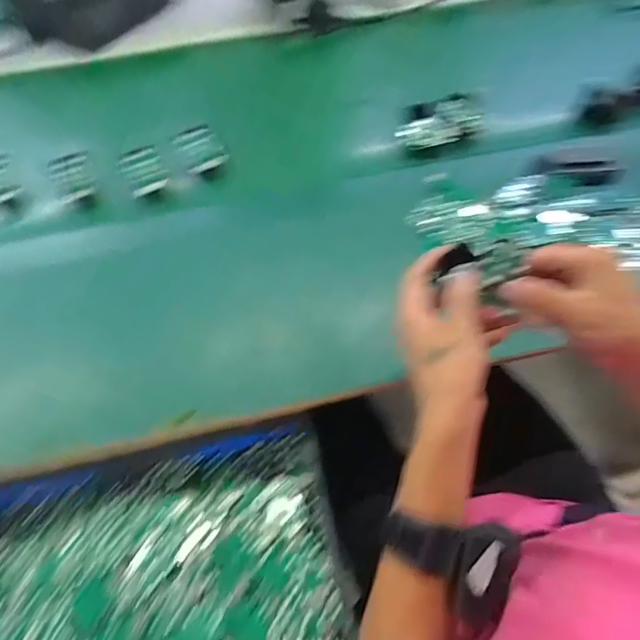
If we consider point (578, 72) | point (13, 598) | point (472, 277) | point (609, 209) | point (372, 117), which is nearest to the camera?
point (472, 277)

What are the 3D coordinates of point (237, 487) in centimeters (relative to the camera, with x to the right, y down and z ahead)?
(-9.9, 20.2, 53.0)

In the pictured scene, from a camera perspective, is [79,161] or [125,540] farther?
[79,161]

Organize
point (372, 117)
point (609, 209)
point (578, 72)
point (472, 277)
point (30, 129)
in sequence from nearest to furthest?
point (472, 277), point (609, 209), point (30, 129), point (372, 117), point (578, 72)

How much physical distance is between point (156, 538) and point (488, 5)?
1093 mm

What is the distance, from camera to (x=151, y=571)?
47.1 centimetres

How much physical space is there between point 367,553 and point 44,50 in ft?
3.42

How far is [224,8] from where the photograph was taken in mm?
844

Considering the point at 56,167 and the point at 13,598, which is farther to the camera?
the point at 56,167

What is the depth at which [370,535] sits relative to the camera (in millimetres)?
546

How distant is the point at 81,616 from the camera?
0.46 metres

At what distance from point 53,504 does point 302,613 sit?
320 mm

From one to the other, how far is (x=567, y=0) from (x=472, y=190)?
66.8cm

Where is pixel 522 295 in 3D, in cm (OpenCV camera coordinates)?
(16.7, -2.0, 36.2)

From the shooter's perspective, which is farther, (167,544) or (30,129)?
(30,129)

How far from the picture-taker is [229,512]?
51.5 cm

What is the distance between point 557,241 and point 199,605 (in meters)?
0.59

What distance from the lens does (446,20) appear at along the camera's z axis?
884mm

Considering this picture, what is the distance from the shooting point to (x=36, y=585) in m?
0.48

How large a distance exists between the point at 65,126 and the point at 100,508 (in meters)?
0.56

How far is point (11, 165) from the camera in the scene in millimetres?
624

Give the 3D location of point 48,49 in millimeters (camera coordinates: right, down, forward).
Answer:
(-524, -523, 851)

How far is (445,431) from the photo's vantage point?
0.31 metres
